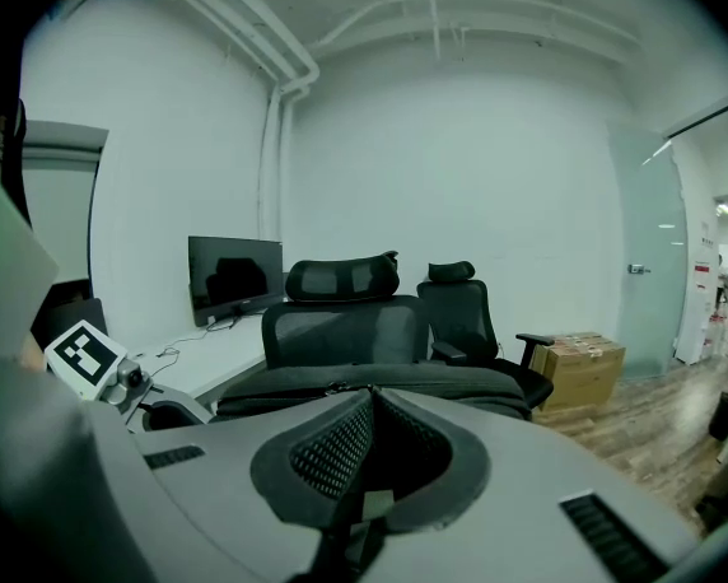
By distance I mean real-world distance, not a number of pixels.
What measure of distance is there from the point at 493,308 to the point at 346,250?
1.265 meters

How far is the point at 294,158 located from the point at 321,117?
19.42 inches

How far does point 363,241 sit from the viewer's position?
1.522m

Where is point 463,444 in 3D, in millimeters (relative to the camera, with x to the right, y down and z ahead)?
(39, 60, 58)

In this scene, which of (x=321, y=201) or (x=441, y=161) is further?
(x=321, y=201)

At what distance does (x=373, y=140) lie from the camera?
1.407m

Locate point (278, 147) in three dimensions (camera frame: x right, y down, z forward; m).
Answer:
(-0.801, -1.326, 1.461)

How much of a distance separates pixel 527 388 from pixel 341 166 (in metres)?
2.009

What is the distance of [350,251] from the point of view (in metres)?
1.556

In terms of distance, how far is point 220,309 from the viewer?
94.4cm

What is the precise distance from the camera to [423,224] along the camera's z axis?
54.86 inches

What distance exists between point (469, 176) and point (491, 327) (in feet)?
3.825

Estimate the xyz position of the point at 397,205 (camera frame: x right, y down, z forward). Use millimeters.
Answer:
(261, -678, 1426)

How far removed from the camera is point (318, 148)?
1.524 m

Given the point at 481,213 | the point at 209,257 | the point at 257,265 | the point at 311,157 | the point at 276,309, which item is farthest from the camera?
the point at 311,157

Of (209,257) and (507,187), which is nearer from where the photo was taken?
(209,257)

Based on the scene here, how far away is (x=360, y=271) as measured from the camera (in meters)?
0.658

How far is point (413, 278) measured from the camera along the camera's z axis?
1.453 meters

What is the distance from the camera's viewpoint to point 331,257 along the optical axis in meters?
1.599

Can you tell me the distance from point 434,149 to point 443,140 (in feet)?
0.389

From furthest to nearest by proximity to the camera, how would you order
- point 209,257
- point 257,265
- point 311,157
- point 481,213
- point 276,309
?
point 311,157, point 481,213, point 257,265, point 209,257, point 276,309

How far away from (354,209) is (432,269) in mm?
788
